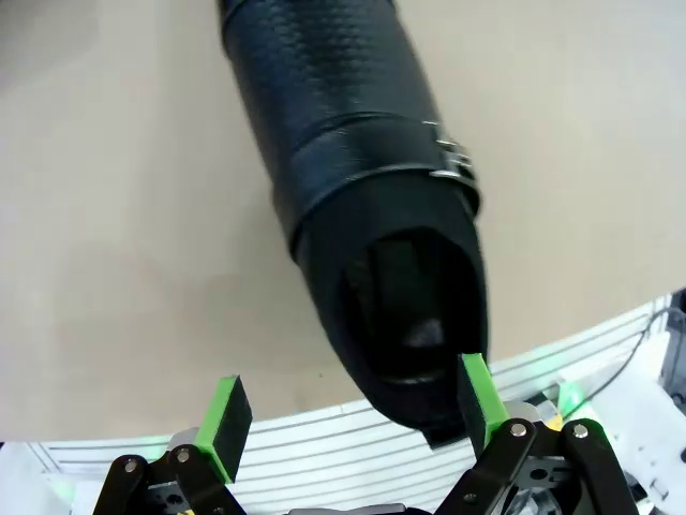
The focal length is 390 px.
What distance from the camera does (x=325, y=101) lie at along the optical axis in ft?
0.400

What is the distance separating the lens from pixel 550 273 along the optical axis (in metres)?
0.246

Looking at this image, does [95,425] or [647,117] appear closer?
[647,117]

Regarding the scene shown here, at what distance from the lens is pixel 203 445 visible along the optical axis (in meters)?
0.104

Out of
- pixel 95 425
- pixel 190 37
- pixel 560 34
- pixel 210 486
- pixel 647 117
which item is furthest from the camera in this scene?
pixel 95 425

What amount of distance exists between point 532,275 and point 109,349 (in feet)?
0.946

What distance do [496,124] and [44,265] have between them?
0.291 m

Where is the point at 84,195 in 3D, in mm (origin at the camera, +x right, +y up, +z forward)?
(-151, 39, 185)

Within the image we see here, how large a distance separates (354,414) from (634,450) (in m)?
0.386

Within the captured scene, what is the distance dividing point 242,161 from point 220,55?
0.058m

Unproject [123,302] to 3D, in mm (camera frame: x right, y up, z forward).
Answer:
(-138, -24, 212)

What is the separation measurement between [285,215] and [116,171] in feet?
0.403

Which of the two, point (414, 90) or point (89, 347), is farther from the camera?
point (89, 347)

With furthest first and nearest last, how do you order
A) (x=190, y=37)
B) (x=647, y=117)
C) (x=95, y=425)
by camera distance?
(x=95, y=425) > (x=647, y=117) > (x=190, y=37)

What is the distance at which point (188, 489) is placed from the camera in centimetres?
8.3

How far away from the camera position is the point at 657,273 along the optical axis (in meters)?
0.265

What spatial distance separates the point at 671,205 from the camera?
243 millimetres

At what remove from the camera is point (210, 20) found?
0.164 metres

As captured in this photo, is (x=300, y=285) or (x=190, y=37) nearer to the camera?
(x=190, y=37)

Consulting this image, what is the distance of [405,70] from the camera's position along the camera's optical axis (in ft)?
0.439

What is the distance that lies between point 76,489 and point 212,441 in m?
0.574

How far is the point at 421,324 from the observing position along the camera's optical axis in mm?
168

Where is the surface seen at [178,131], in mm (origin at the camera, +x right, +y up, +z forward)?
(-89, 69, 183)
